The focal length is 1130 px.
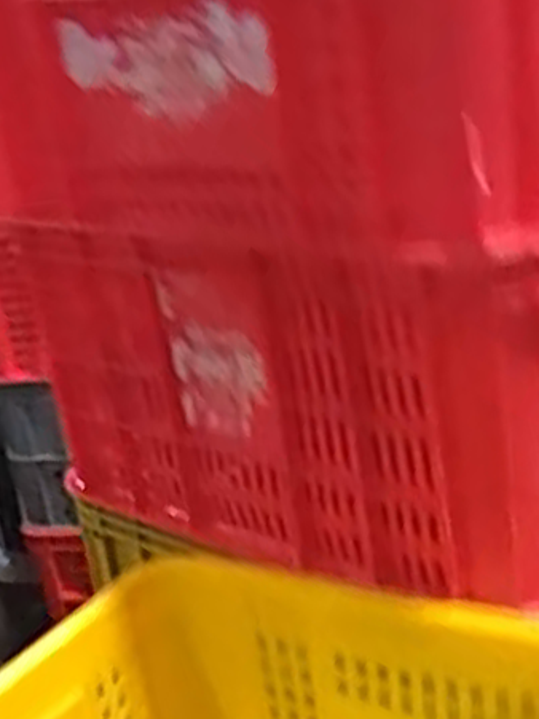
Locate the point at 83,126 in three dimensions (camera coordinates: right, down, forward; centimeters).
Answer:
(-13.7, -17.2, 85.0)

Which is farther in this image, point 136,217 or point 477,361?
point 136,217

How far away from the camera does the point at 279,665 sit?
31.77 inches

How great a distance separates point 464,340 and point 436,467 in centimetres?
10.0

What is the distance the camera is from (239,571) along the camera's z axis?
2.647 feet

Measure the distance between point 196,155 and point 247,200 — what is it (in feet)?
0.189

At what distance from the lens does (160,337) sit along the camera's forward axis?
873 mm

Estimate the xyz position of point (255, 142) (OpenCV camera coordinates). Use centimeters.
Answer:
(-0.8, -13.8, 72.4)

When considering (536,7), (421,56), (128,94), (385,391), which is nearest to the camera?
(421,56)

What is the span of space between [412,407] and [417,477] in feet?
0.171

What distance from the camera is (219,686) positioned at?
33.76 inches

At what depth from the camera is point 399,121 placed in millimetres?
604

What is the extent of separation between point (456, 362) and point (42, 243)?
0.408 m

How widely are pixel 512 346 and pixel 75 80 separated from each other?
39.7cm

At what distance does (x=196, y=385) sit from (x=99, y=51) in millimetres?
251

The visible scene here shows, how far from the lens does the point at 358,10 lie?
618 millimetres

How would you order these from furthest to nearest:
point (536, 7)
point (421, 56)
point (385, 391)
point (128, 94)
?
point (128, 94) > point (385, 391) > point (536, 7) > point (421, 56)

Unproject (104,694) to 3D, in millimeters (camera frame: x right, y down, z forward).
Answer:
(-114, 232, 789)

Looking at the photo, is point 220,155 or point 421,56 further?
point 220,155

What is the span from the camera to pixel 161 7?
2.482 ft

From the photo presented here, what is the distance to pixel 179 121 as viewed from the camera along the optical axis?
0.781m

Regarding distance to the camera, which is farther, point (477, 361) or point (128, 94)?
point (128, 94)

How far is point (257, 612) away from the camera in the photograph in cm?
80.6
